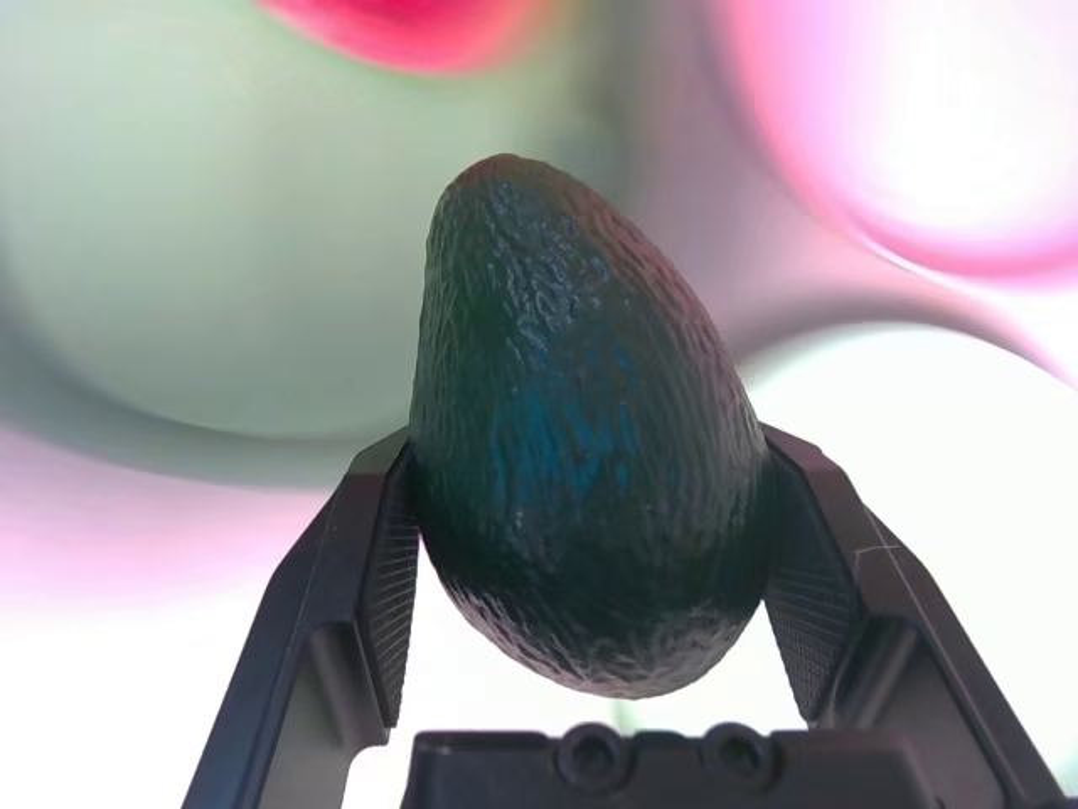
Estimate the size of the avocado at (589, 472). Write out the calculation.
True size ≈ 8.1 cm
Edge pixels: (576, 688), (607, 202)
Size in pixels = √((607 - 576)² + (688 - 202)²) = 487 px
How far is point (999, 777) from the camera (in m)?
0.068
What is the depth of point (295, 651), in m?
0.080
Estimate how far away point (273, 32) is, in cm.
19.9
